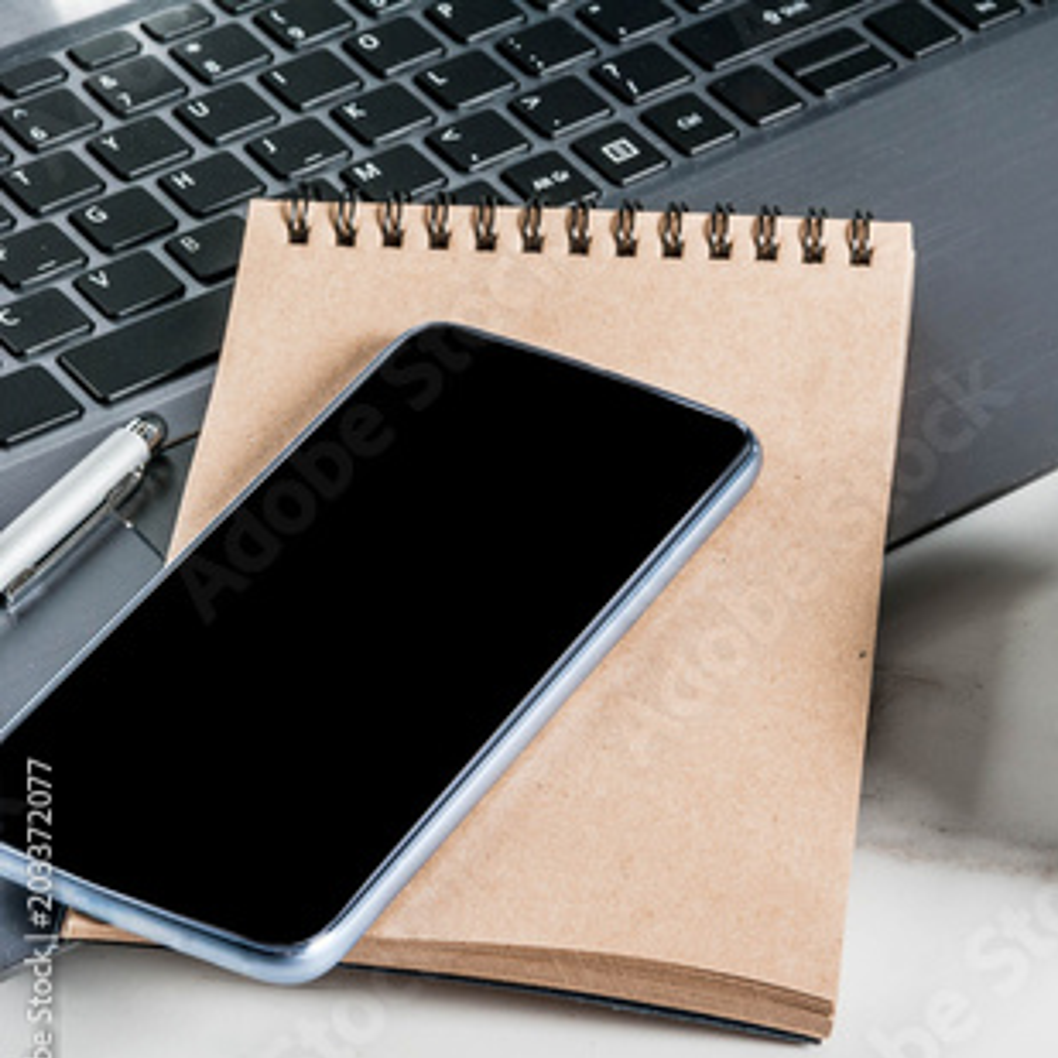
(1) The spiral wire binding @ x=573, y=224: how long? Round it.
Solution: 12 cm.
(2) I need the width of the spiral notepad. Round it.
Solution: 15 cm.
